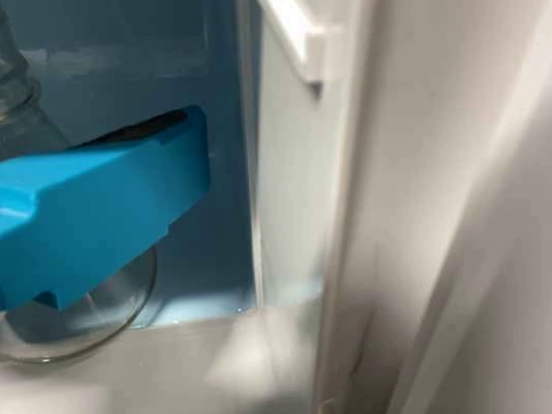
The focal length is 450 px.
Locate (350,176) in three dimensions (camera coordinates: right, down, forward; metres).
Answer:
(0.010, -0.004, 0.062)

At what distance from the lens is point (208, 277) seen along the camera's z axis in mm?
227

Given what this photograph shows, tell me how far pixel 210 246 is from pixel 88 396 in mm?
90

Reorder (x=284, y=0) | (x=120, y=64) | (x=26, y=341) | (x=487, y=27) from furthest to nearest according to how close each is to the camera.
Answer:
(x=120, y=64) > (x=26, y=341) > (x=284, y=0) > (x=487, y=27)

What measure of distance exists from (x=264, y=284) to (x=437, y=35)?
13.5 centimetres

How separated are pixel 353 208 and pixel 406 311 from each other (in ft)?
0.085

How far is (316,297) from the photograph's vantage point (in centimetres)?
8.5

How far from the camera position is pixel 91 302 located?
19.3cm

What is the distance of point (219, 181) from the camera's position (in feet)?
0.896

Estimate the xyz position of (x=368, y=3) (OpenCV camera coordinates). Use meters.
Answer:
(0.009, -0.021, 0.047)

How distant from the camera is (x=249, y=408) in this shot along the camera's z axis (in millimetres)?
182

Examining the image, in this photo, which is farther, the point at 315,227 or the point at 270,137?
the point at 270,137

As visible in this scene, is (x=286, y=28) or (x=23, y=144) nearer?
(x=286, y=28)

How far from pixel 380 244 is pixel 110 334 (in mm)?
167

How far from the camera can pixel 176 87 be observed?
25.6cm

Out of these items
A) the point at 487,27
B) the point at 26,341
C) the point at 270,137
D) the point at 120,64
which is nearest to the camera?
the point at 487,27

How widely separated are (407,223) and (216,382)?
0.489ft

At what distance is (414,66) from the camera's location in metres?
0.051

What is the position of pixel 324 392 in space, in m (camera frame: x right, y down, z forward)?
(0.011, 0.042, 0.103)

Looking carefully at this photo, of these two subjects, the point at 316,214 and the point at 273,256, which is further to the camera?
the point at 273,256

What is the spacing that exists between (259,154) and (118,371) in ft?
0.410

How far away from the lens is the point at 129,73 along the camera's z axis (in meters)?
0.247

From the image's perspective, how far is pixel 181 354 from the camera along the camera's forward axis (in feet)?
0.653
